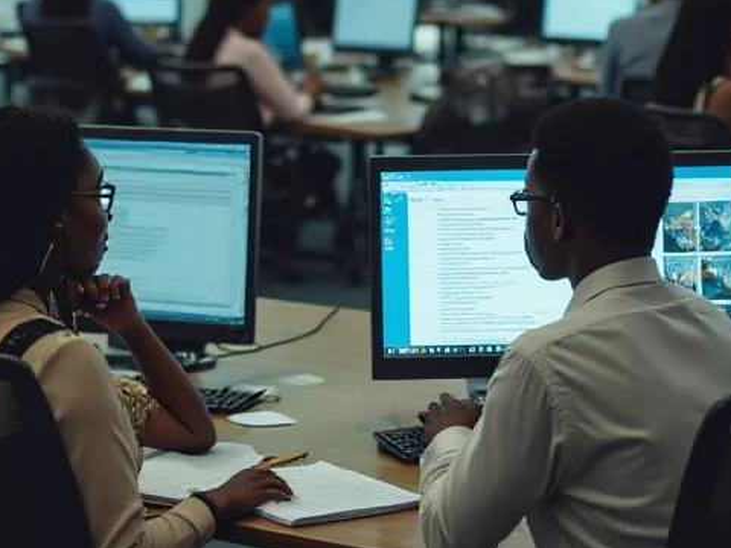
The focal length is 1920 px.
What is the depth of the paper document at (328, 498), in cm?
271.9
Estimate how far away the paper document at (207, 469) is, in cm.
283.4
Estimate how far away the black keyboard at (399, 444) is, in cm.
294.1
